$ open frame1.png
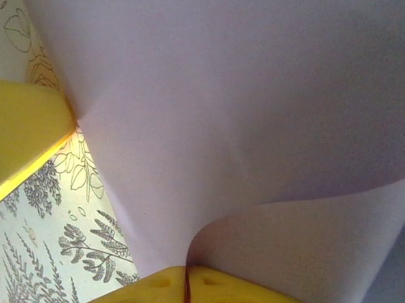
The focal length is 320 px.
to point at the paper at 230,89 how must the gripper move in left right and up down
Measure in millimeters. Right 9 millimeters / up 57 millimeters.
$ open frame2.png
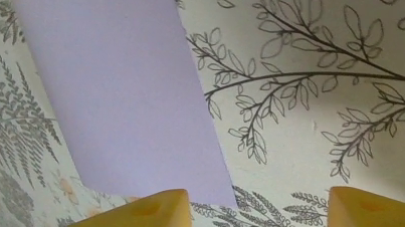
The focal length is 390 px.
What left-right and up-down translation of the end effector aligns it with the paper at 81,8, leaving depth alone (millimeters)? Left 67 millimeters / up 25 millimeters.
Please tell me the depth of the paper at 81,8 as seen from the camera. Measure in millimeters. Approx. 151 millimeters.
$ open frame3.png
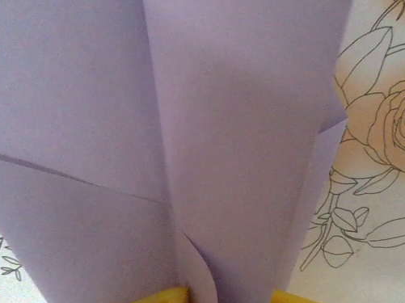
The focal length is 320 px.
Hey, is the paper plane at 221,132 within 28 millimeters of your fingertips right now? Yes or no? No.
